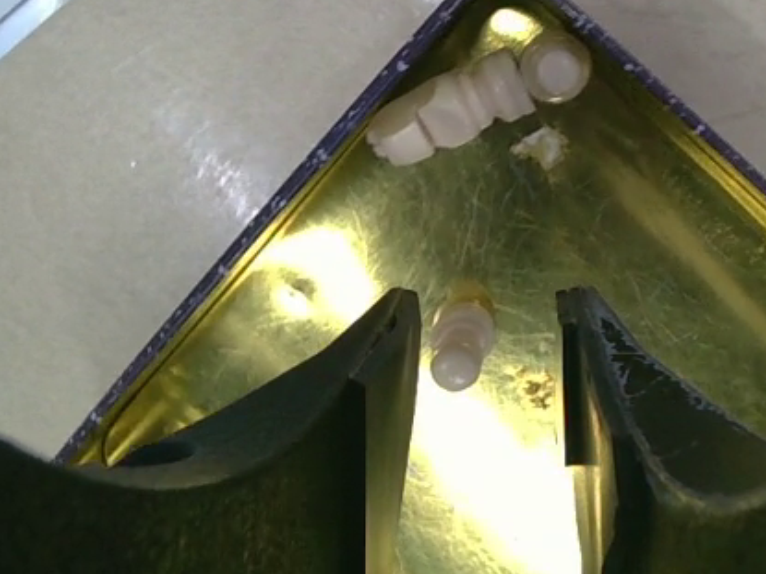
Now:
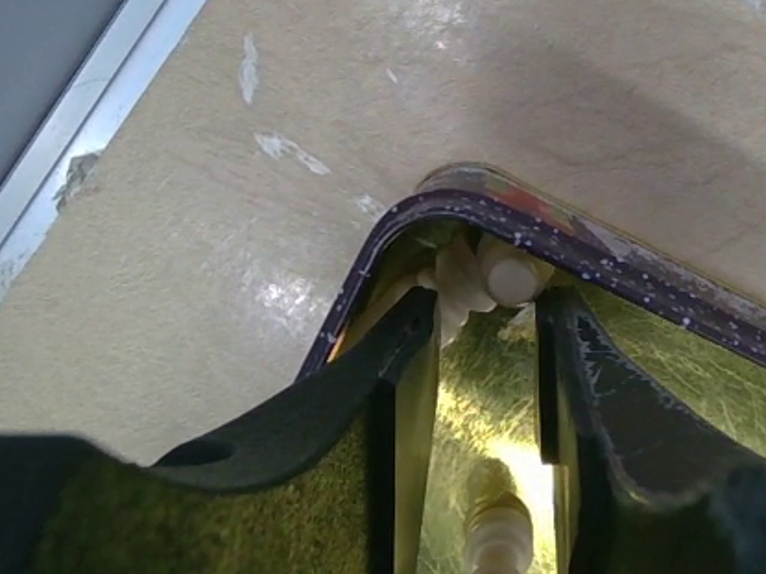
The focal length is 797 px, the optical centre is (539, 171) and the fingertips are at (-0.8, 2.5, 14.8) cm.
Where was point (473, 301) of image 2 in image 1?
[506, 98]
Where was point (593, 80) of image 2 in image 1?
out of view
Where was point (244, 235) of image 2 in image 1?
out of view
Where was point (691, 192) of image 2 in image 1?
[714, 63]
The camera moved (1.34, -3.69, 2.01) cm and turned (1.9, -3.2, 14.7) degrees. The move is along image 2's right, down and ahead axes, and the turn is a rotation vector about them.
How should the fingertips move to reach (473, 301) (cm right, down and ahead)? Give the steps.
In image 1: (506, 98)
Lens distortion: small
With the camera's turn undone = (506, 98) rotated by (-1.9, 3.2, -14.7) degrees = (536, 129)
Shift in y = 129 - 301 = -172 px
Pixels from centre = 129 - 171 = -42 px
Depth = (focal length * move down - pixels from centre * move ahead) / shift = (797 * (-3.69) - (-42) * 2.01) / (-172) = (-2940.93 - (-84.42)) / (-172) = -2856.51 / (-172) = 16.6 cm
Right of the camera = (x - centre x) * depth / focal length = (473 - 539) * 16.6 / 797 = -1.4 cm
Down from the camera = (y - centre y) * depth / focal length = (301 - 171) * 16.6 / 797 = 2.7 cm
From the fingertips = (right, down, depth) - fingertips = (-1.4, 2.7, 16.6) - (-0.8, 2.5, 14.8) = (-0.6, 0.2, 1.8) cm
Between the fingers? maybe
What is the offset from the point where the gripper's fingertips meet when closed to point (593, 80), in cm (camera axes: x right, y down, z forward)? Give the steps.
In image 1: out of view, so can't triangulate
Depth by eye: about 17.4 cm
Right of the camera = (x - centre x) * depth / focal length = (593 - 539) * 17.4 / 797 = 1.2 cm
Down from the camera = (y - centre y) * depth / focal length = (80 - 171) * 17.4 / 797 = -2.0 cm
From the fingertips = (right, down, depth) - fingertips = (1.2, -2.0, 17.4) - (-0.8, 2.5, 14.8) = (2.0, -4.5, 2.6) cm
Between the fingers? no
